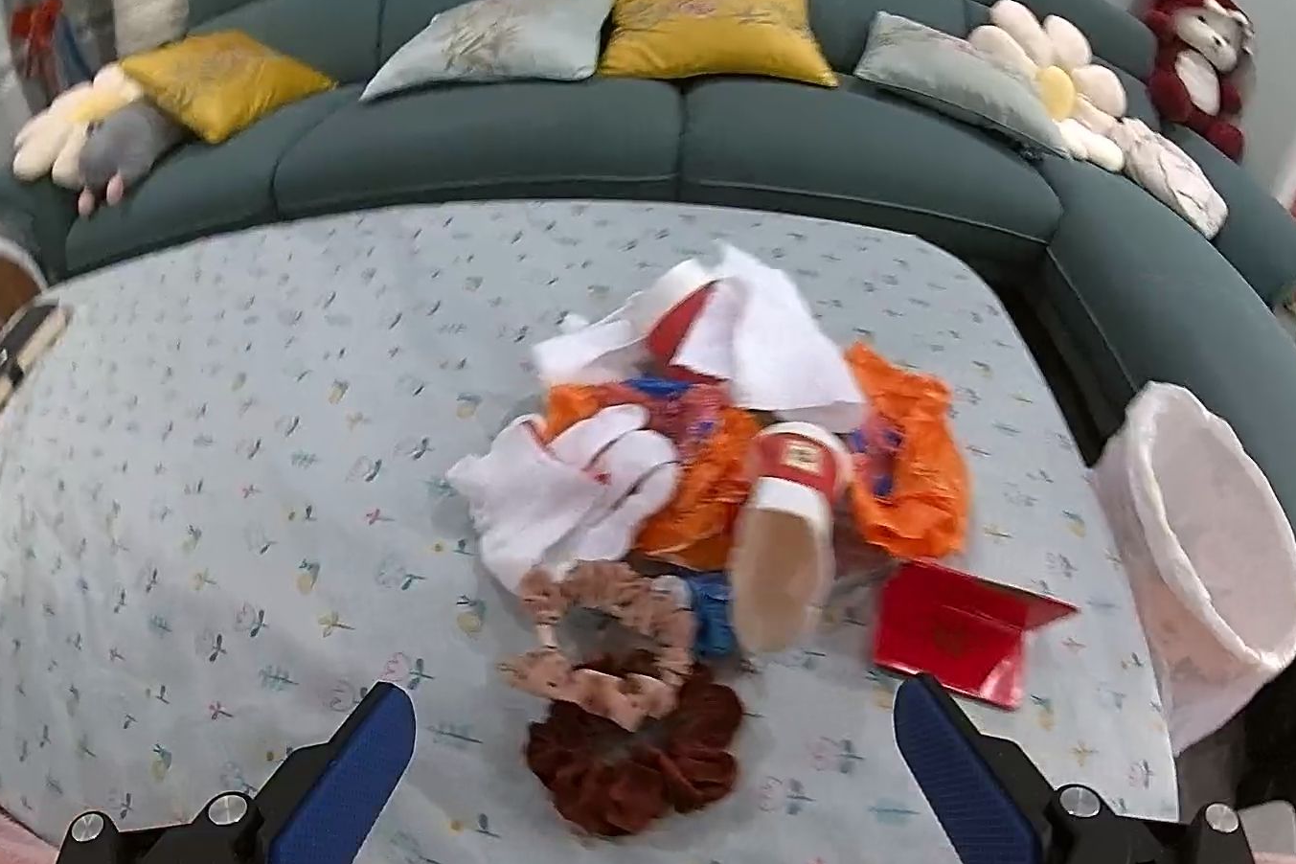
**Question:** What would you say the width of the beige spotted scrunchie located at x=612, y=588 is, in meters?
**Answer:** 0.071 m

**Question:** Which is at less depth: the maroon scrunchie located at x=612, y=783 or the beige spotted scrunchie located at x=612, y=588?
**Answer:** the maroon scrunchie

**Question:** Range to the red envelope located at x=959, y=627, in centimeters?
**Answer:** 26.7 cm

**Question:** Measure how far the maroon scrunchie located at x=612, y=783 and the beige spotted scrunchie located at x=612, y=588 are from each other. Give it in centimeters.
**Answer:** 8.0 cm

